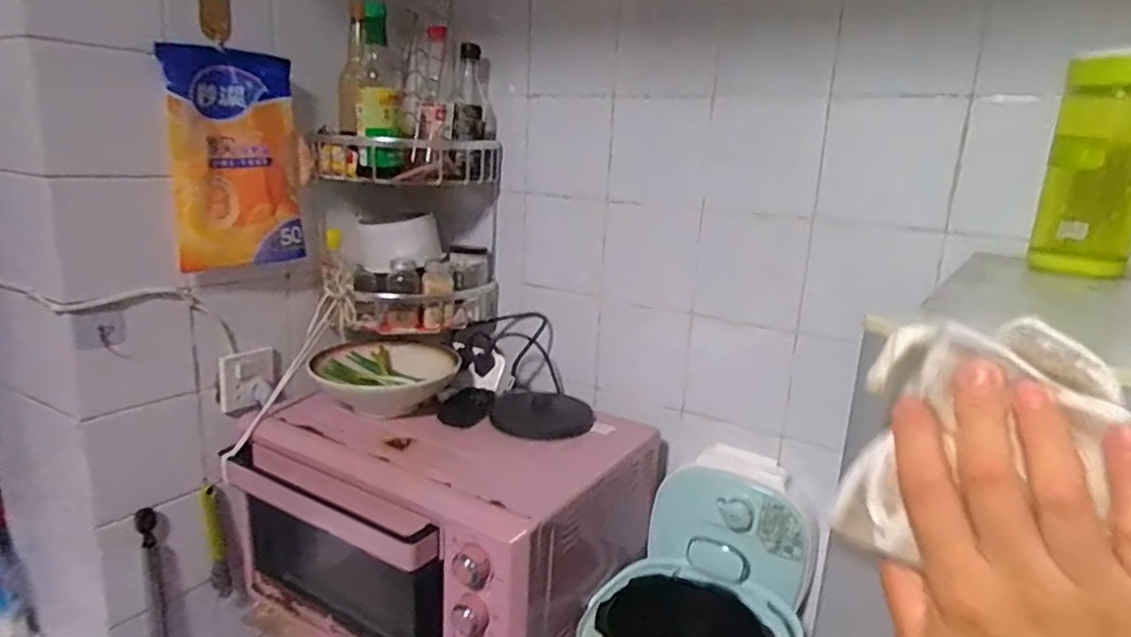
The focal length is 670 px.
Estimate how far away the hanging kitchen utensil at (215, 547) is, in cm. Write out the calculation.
Endpoints: (208, 484), (224, 597)
Real span ~ 16.7 cm
Span in the image = sqrt((224 - 208)**2 + (597 - 484)**2) = 114 px
Distance = focal length * real span / span in the image = 670 * 16.7 / 114 = 98.1 cm
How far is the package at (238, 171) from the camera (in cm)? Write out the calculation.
Endpoints: (217, 47), (241, 266)
Real span ~ 30.0 cm
Span in the image = sqrt((241 - 217)**2 + (266 - 47)**2) = 220 px
Distance = focal length * real span / span in the image = 670 * 30.0 / 220 = 91.4 cm
